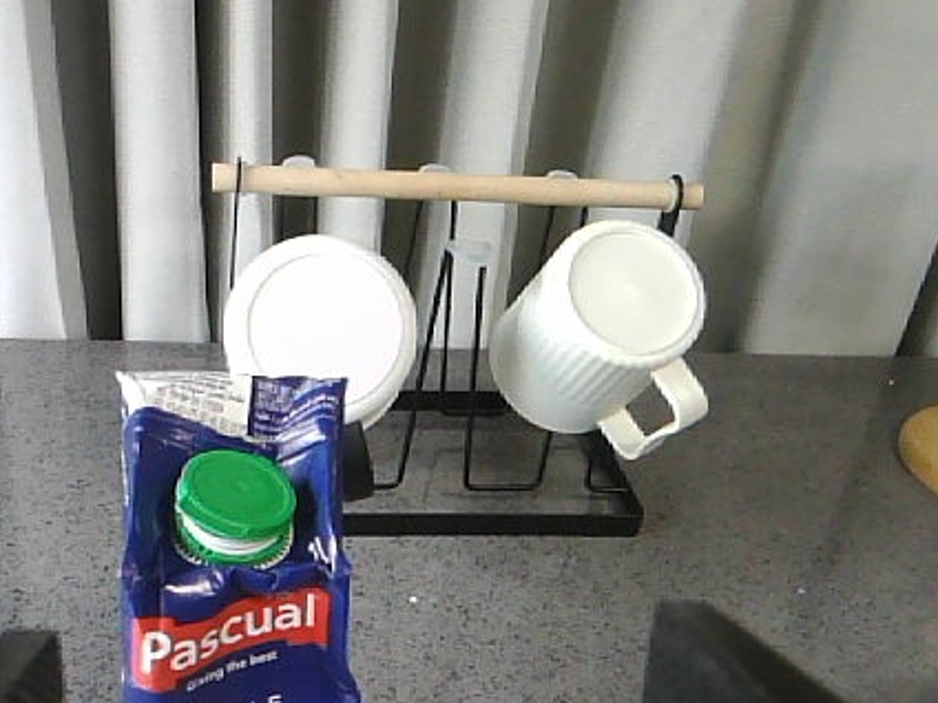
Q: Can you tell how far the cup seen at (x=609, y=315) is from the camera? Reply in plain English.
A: The distance from the camera to the cup seen at (x=609, y=315) is 49.3 centimeters.
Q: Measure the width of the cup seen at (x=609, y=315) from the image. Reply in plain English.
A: The width across the cup seen at (x=609, y=315) works out to 10.0 centimeters.
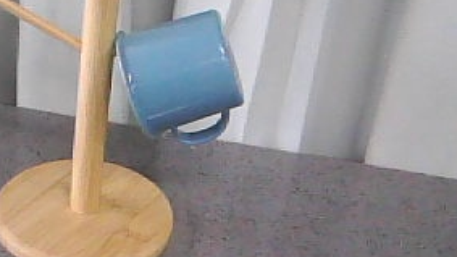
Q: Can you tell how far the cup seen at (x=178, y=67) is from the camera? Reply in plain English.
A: The distance from the camera to the cup seen at (x=178, y=67) is 49.1 centimeters.
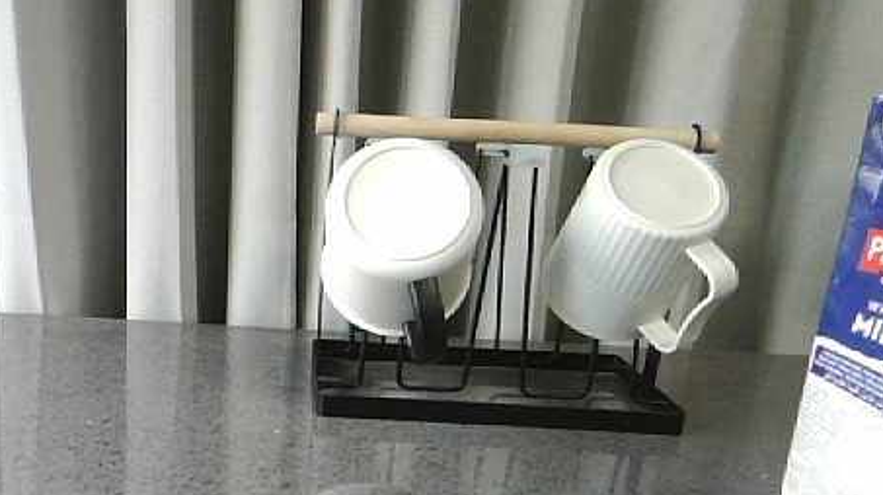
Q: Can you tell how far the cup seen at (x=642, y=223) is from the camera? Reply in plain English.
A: The distance from the camera to the cup seen at (x=642, y=223) is 51.4 centimeters.
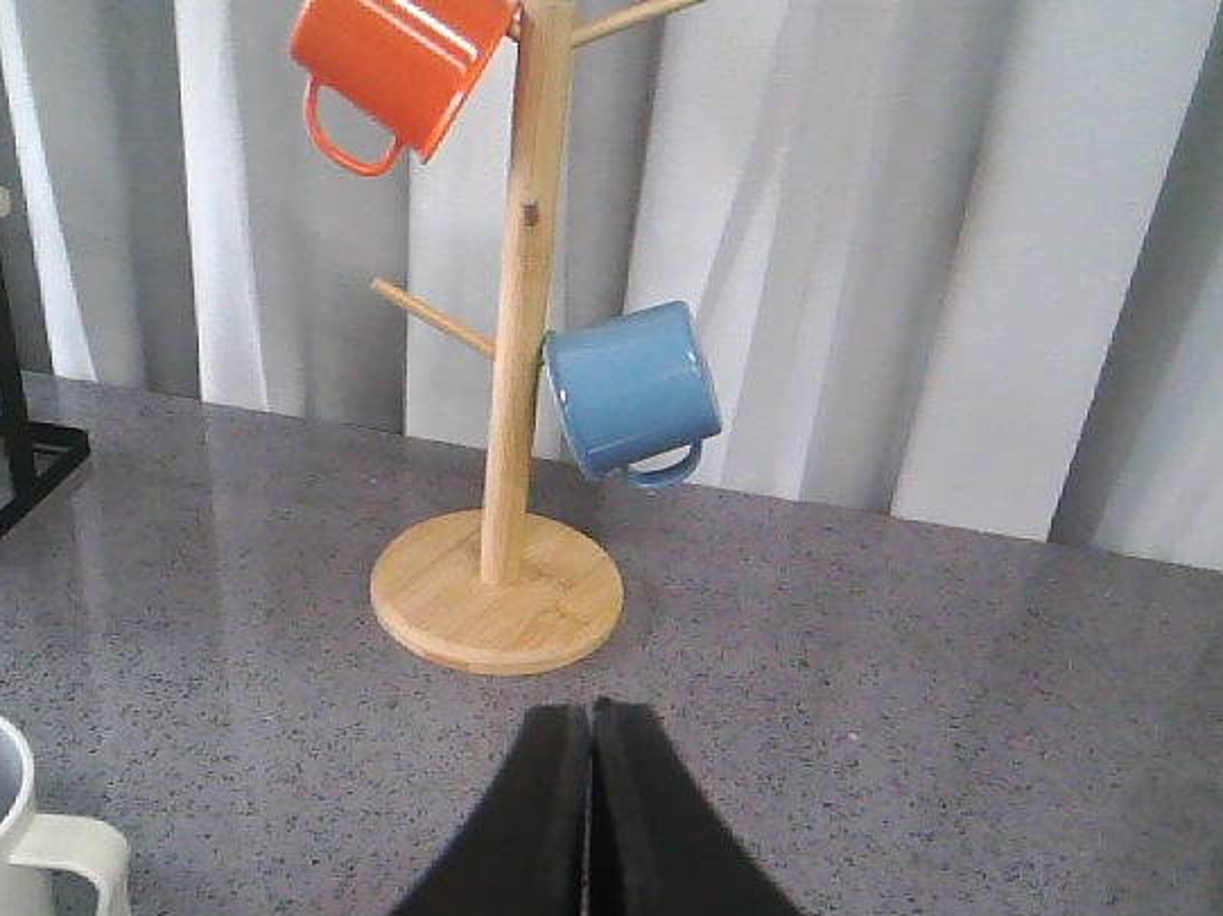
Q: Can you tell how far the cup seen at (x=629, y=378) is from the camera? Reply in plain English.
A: The distance from the camera to the cup seen at (x=629, y=378) is 49.2 centimeters.
